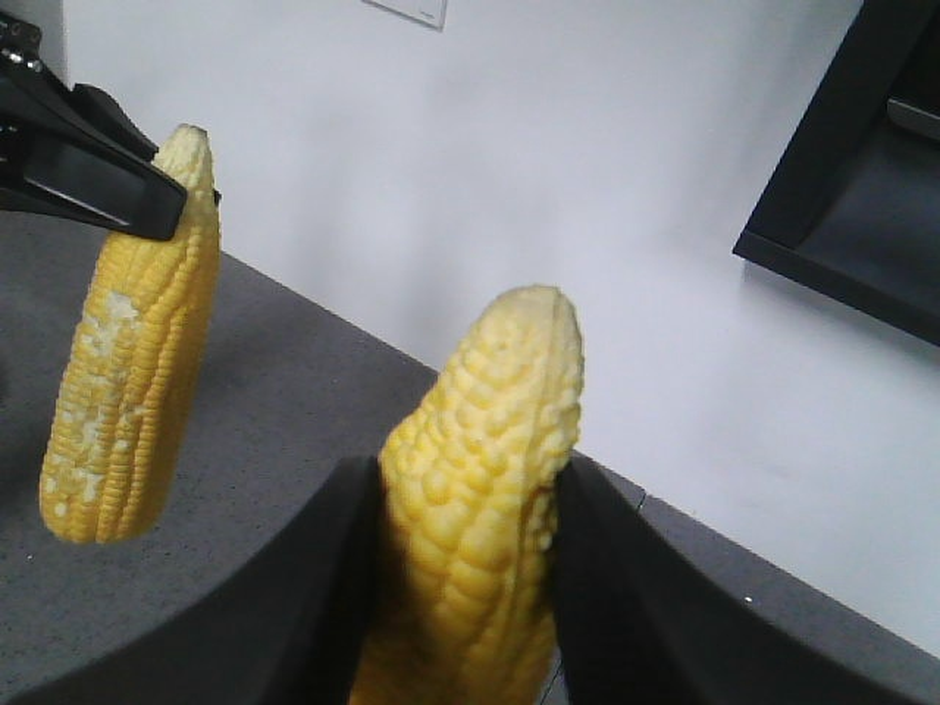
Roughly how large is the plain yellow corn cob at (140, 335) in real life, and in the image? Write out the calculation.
Physical size ≈ 17.7 cm
Endpoints: (88, 540), (193, 128)
Size in the image = √((193 − 88)² + (540 − 128)²) = 425 px
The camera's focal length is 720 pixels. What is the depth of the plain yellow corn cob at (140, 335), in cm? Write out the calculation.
Distance = focal length × physical size / size in the image = 720 × 17.7 / 425 = 30.0 cm
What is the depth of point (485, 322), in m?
0.12
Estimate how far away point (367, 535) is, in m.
0.10
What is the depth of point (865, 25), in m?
0.41
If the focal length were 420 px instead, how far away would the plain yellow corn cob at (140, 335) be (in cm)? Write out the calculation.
Distance = focal length × physical size / size in the image = 420 × 17.7 / 425 = 17.5 cm
